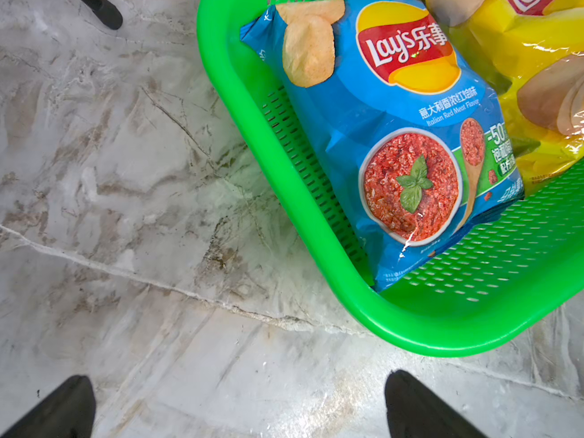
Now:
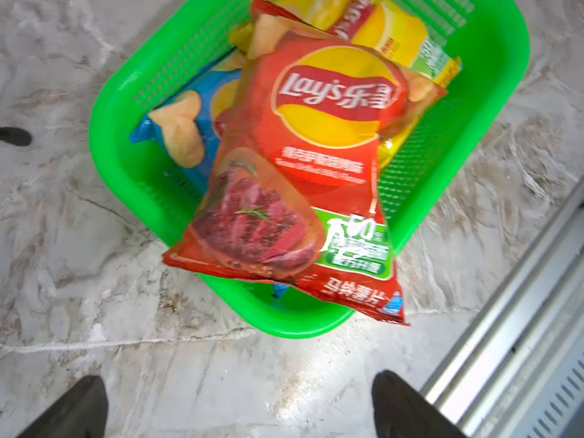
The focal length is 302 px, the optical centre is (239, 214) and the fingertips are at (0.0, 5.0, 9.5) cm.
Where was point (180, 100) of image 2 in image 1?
[320, 0]
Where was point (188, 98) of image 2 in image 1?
[331, 0]
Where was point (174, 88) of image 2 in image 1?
out of view
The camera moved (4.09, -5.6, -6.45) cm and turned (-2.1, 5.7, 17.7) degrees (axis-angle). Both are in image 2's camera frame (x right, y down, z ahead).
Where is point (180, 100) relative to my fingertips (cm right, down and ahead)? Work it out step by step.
Match in image 1: (320, 0)
Lens distortion: small
Without the rotation = (320, 0) rotated by (2.1, -5.7, -17.7) degrees = (220, -25)
Parallax in y = -25 - 100 = -125 px
Pixels from centre = -25 - 214 = -239 px
Depth = (focal length × move down - pixels from centre × move ahead) / parallax = (302 × (-5.6) - (-239) × (-6.45)) / (-125) = (-1691.2 - 1541.55) / (-125) = -3232.75 / (-125) = 25.9 cm
Right of the camera ≈ -5.0 cm
Down from the camera ≈ -9.1 cm
Offset = (right, down, depth) - fingertips = (-5.0, -9.1, 25.9) - (0.0, 5.0, 9.5) = (-5.0, -14.1, 16.4) cm
If I closed now, would that point be between the fingertips? no
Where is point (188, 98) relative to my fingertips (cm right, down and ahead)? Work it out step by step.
Match in image 1: (331, 0)
Lens distortion: small
Without the rotation = (331, 0) rotated by (2.1, -5.7, -17.7) degrees = (230, -27)
Parallax in y = -27 - 98 = -125 px
Pixels from centre = -27 - 214 = -241 px
Depth = (focal length × move down - pixels from centre × move ahead) / parallax = (302 × (-5.6) - (-241) × (-6.45)) / (-125) = (-1691.2 - 1554.45) / (-125) = -3245.65 / (-125) = 26.0 cm
Right of the camera ≈ -4.3 cm
Down from the camera ≈ -9.3 cm
Offset = (right, down, depth) - fingertips = (-4.3, -9.3, 26.0) - (0.0, 5.0, 9.5) = (-4.3, -14.3, 16.5) cm
If I closed now, would that point be between the fingertips? no
